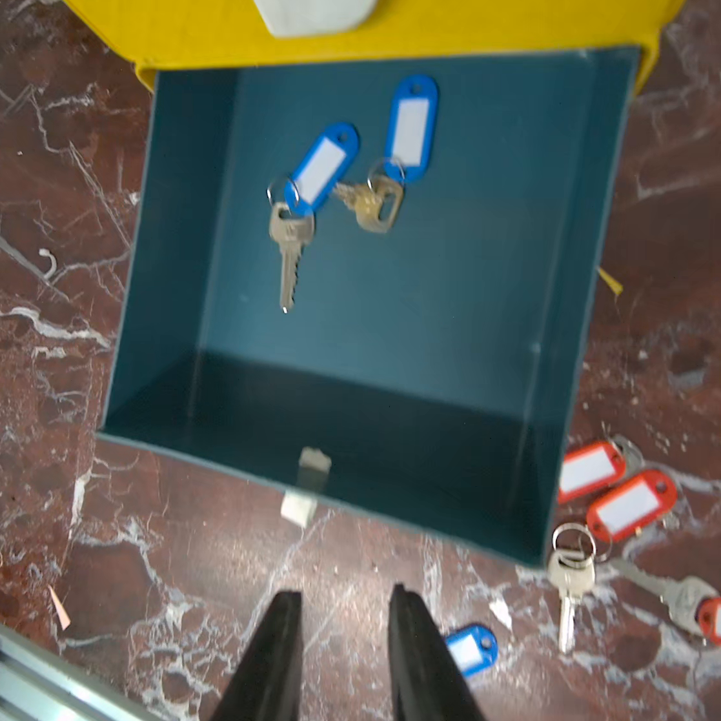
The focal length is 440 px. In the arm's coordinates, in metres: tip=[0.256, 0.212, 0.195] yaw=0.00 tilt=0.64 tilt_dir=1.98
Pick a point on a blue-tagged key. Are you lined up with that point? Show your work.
Blue-tagged key: pixel (471, 644)
Going straight down, the gripper lands at: (431, 484)
Gap right in the image ≈ 0.022 m
Gap up in the image ≈ -0.085 m
Image right, in the arm's axes = (cos(yaw), sin(yaw)) = (cos(0.00), sin(0.00)) = (1.000, 0.000)
Image up, in the arm's axes = (-sin(yaw), cos(yaw)) = (0.000, 1.000)
Move = gap right × image right + gap up × image up = 0.022 × (1.000, 0.000) + (-0.085) × (0.000, 1.000) = (0.022, -0.085) m
Goal = tip + move = (0.256, 0.212) + (0.022, -0.085) = (0.278, 0.127) m
Length of the move = √(0.022² + (-0.085)²) = 0.088 m
Lined up (within 0.02 m)? 0.088 ≥ 0.02, so no
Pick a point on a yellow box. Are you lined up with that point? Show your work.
Yellow box: pixel (170, 20)
Going straight down, the gripper lands at: (431, 484)
Gap right in the image ≈ -0.078 m
Gap up in the image ≈ 0.177 m
Image right, in the arm's axes = (cos(yaw), sin(yaw)) = (cos(0.00), sin(0.00)) = (1.000, 0.000)
Image up, in the arm's axes = (-sin(yaw), cos(yaw)) = (0.000, 1.000)
Move = gap right × image right + gap up × image up = -0.078 × (1.000, 0.000) + 0.177 × (0.000, 1.000) = (-0.078, 0.177) m
Goal = tip + move = (0.256, 0.212) + (-0.078, 0.177) = (0.178, 0.389) m
Length of the move = √((-0.078)² + 0.177²) = 0.193 m
Lined up (within 0.02 m)? 0.193 ≥ 0.02, so no
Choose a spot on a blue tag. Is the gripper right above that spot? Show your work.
Blue tag: pixel (334, 152)
Going straight down, the gripper lands at: (431, 484)
Gap right in the image ≈ -0.040 m
Gap up in the image ≈ 0.169 m
Image right, in the arm's axes = (cos(yaw), sin(yaw)) = (cos(0.00), sin(0.00)) = (1.000, 0.000)
Image up, in the arm's axes = (-sin(yaw), cos(yaw)) = (0.000, 1.000)
Move = gap right × image right + gap up × image up = -0.040 × (1.000, 0.000) + 0.169 × (0.000, 1.000) = (-0.040, 0.169) m
Goal = tip + move = (0.256, 0.212) + (-0.040, 0.169) = (0.216, 0.381) m
Length of the move = √((-0.040)² + 0.169²) = 0.174 m
Lined up (within 0.02 m)? 0.174 ≥ 0.02, so no
